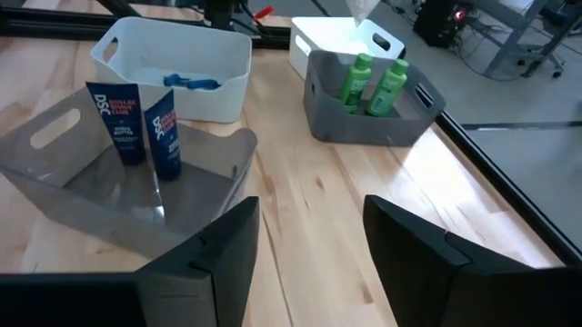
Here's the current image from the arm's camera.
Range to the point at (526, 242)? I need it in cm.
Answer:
approximately 38.2 centimeters
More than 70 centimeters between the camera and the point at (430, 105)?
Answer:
nope
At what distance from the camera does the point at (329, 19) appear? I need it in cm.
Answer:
approximately 59.0 centimeters
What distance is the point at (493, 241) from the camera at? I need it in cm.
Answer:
approximately 37.3 centimeters
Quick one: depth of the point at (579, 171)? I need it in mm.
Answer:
approximately 2050 millimeters
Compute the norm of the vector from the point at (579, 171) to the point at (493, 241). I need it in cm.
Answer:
approximately 244.1 centimeters
